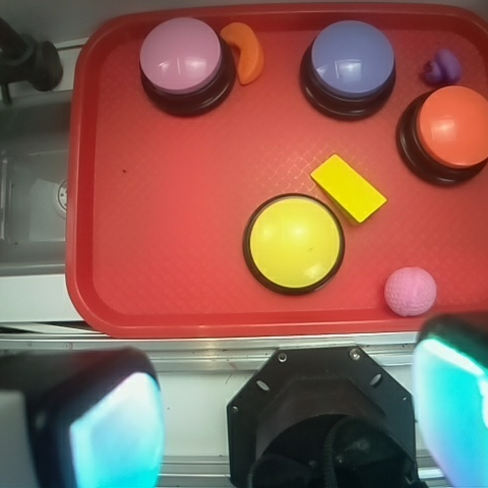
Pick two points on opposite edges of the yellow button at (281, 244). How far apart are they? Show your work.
Real size ~ 8.2 cm
Opposite edges: (243, 244), (343, 244)
Apparent size = 343 - 243 = 100 px
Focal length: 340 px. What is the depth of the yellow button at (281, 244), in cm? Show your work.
Depth = focal length * real size / apparent size = 340 * 8.2 / 100 = 27.9 cm
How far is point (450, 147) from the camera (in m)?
0.277
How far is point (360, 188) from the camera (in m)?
0.286
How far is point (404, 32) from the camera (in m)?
0.316
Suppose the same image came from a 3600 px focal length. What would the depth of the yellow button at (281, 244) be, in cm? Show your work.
Depth = focal length * real size / apparent size = 3600 * 8.2 / 100 = 295.2 cm
